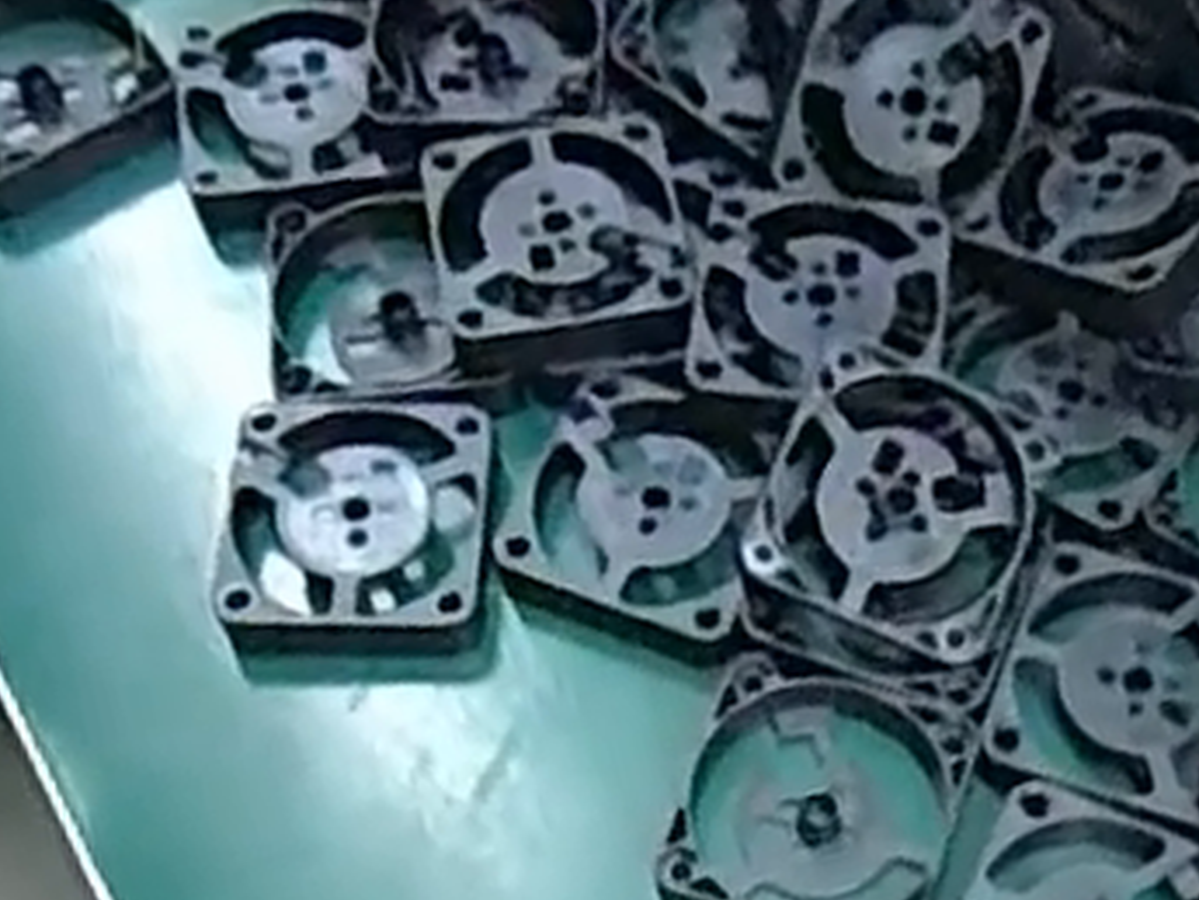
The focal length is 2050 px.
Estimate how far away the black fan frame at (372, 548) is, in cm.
32.6
